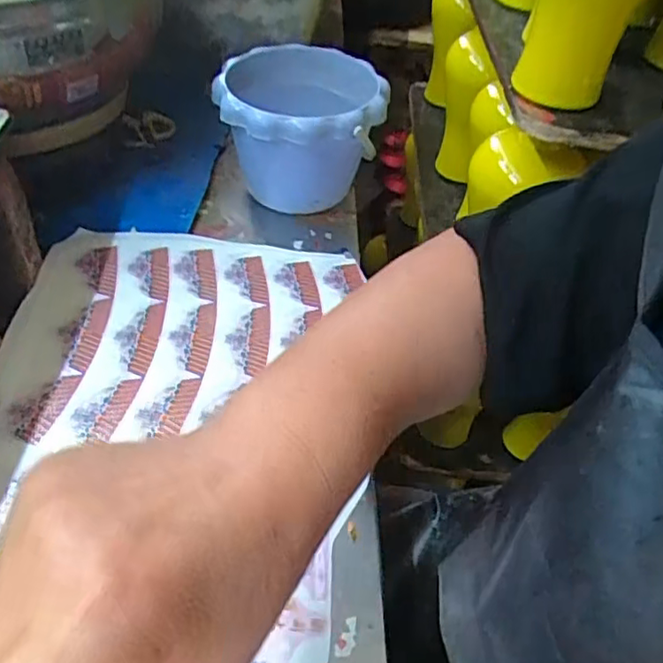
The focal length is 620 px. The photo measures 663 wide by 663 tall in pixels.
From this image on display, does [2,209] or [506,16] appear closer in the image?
[2,209]

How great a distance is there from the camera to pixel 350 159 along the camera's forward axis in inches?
22.64

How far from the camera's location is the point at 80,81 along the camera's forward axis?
47.7 centimetres

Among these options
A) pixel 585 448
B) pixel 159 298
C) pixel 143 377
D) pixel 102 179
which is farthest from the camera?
pixel 102 179

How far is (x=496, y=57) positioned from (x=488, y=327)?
358 mm

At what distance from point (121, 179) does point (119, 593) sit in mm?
510

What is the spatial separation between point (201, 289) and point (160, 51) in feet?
1.013

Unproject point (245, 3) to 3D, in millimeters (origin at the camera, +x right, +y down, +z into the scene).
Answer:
(-93, -353, 672)

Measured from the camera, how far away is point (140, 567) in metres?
0.151

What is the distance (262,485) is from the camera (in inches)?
7.80

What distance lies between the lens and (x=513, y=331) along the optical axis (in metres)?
0.302

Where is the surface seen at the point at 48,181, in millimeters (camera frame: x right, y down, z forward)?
(-245, -129, 530)

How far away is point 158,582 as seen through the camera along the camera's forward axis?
15.3 centimetres

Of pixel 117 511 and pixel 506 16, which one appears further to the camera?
pixel 506 16

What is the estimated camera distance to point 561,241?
0.284 m

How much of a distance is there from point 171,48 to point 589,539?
0.660 meters

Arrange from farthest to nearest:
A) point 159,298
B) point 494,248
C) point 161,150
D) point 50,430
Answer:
point 161,150 > point 159,298 > point 50,430 > point 494,248

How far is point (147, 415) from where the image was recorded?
0.430 metres

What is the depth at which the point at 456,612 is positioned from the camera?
0.279 meters

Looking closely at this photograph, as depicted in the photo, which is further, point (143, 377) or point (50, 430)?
point (143, 377)

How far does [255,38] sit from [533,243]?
21.86 inches

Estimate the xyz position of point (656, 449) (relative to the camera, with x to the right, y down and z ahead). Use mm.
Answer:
(105, 38, 201)

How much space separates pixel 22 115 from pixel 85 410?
23.0 centimetres
